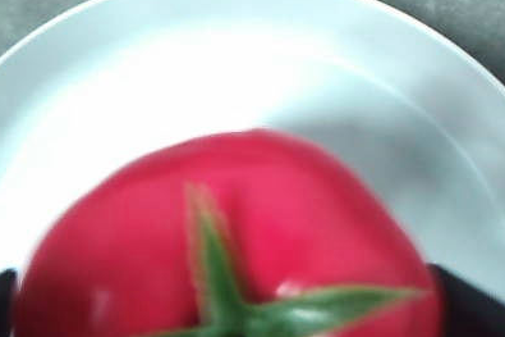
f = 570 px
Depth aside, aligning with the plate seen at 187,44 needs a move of 0.4 inches to the left and 1.6 inches up.
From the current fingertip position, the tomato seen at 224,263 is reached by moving 0.0 inches to the left, 0.9 inches up and 1.1 inches back.
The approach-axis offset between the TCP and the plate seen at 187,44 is 2.2 inches.
